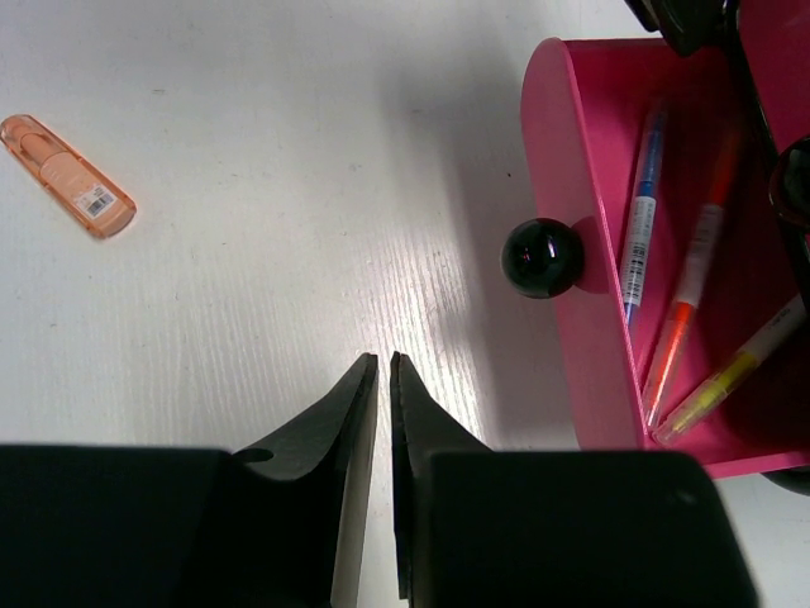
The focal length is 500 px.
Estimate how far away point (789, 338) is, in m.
0.185
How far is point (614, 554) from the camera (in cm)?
3.0
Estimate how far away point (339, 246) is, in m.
0.278
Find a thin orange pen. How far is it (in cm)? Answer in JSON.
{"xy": [710, 222], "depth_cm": 20.1}
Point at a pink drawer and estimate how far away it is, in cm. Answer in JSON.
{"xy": [589, 89], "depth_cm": 21.3}
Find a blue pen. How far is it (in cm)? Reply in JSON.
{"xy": [648, 171], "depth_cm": 20.9}
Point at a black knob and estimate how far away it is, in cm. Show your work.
Location: (544, 253)
Edge pixels: (501, 258), (582, 258)
Apparent size = 582 − 501 = 81 px
Physical size ≈ 2.9 cm
Depth = focal length × physical size / apparent size = 500 × 2.9 / 81 = 17.9 cm
